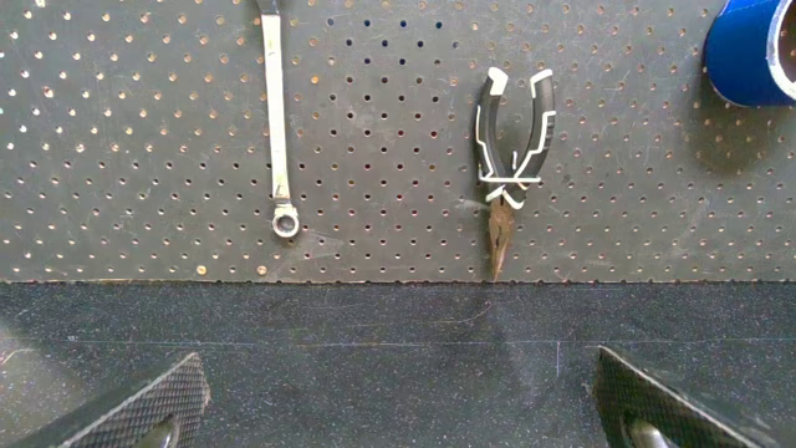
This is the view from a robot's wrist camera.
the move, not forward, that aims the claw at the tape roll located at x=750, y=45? right: 0.224 m and up: 0.062 m
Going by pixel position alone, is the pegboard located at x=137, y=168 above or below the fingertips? above
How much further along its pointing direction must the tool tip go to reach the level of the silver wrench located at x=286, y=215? 0.220 m
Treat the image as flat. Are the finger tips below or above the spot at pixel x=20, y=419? above
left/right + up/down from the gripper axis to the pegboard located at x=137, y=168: left: 0.214 m and down: 0.027 m
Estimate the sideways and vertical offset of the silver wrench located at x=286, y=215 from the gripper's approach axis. left: 0.098 m and down: 0.066 m
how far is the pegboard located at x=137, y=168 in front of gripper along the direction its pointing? 0.219 m
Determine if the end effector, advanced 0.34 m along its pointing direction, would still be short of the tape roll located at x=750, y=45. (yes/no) no
